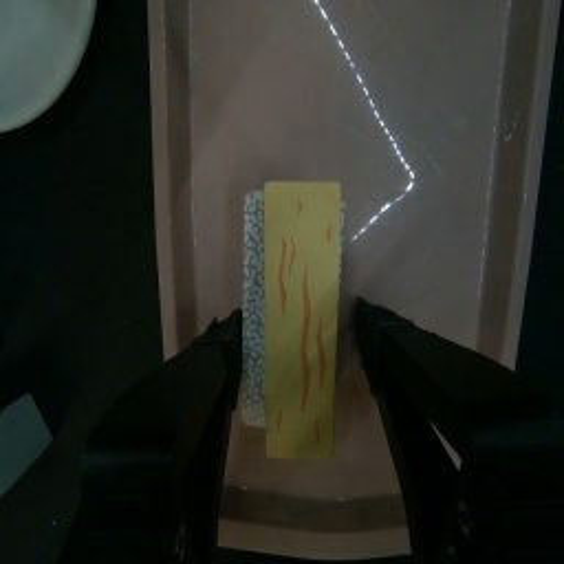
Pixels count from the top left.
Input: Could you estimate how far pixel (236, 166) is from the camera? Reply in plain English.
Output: Pixel (236, 166) is at a depth of 0.139 meters.
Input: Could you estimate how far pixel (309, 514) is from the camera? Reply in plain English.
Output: Pixel (309, 514) is at a depth of 0.161 meters.
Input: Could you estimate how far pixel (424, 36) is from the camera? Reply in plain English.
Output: Pixel (424, 36) is at a depth of 0.131 meters.
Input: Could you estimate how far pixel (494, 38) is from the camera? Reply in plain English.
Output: Pixel (494, 38) is at a depth of 0.131 meters.
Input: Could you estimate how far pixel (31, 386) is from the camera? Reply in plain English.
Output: Pixel (31, 386) is at a depth of 0.155 meters.
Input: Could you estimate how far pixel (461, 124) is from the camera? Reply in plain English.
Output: Pixel (461, 124) is at a depth of 0.135 meters.
